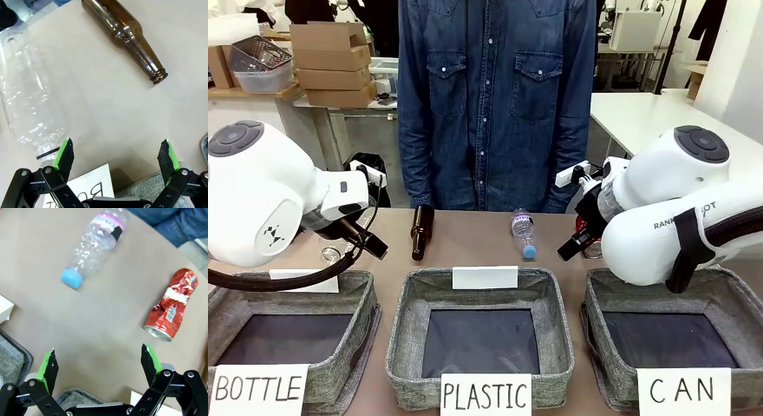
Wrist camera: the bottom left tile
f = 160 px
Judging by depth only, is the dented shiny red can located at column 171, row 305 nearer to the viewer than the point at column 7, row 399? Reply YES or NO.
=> NO.
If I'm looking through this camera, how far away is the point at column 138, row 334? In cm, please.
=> 26.8cm.
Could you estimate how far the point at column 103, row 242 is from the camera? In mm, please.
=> 230mm.
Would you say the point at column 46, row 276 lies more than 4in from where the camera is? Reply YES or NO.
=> YES.
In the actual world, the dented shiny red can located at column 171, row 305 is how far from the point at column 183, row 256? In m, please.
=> 0.155m.
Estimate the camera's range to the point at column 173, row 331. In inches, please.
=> 9.1in.
